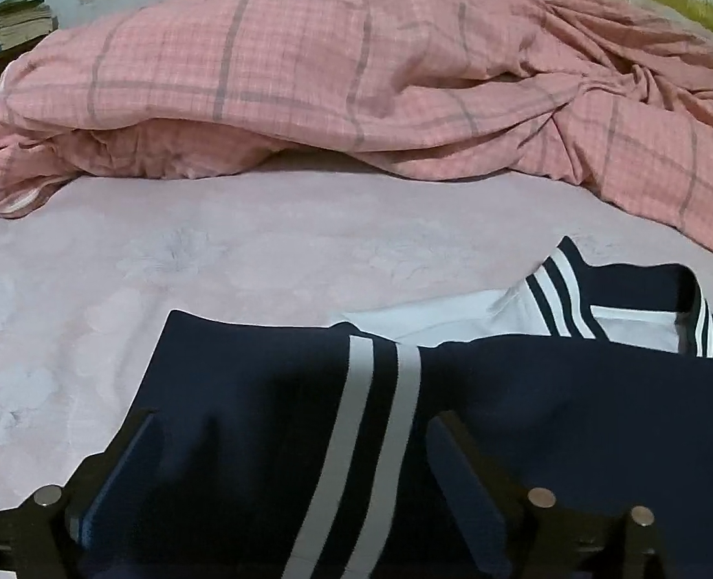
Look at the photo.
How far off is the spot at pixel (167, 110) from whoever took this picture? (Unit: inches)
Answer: The depth is 10.6 in.
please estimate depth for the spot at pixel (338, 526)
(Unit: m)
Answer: Maybe 0.120 m.
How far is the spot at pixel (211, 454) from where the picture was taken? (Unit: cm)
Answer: I'd estimate 13.7 cm.
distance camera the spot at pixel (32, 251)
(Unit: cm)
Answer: About 26.3 cm.
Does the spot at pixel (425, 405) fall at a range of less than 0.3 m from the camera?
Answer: yes
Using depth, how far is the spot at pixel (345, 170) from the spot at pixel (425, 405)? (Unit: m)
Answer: approx 0.264 m
